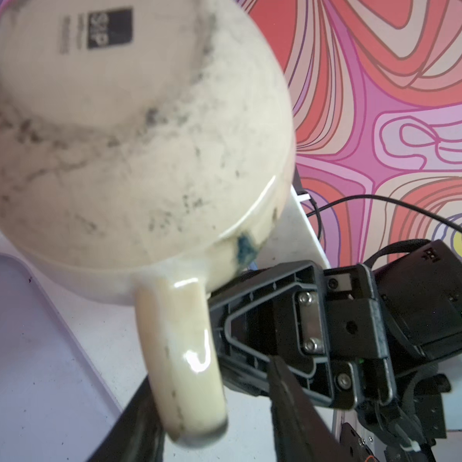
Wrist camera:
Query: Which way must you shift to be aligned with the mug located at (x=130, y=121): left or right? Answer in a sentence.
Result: For alignment with the mug located at (x=130, y=121), the direction of travel is left.
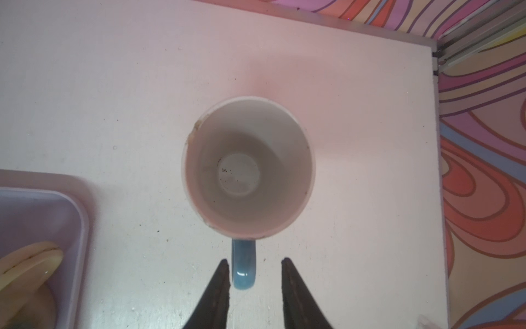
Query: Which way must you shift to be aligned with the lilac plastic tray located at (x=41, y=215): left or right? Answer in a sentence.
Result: For alignment with the lilac plastic tray located at (x=41, y=215), the direction of travel is left.
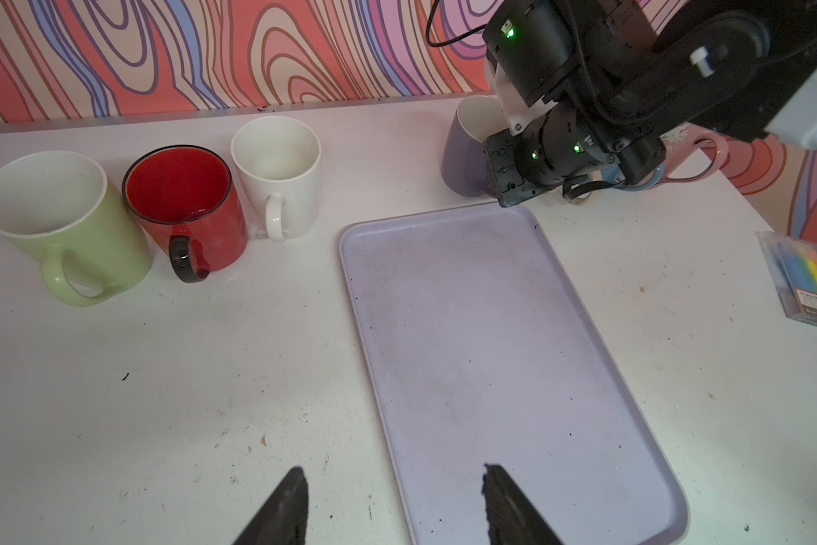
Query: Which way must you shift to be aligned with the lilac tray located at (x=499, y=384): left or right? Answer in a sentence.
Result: For alignment with the lilac tray located at (x=499, y=384), the direction of travel is right.
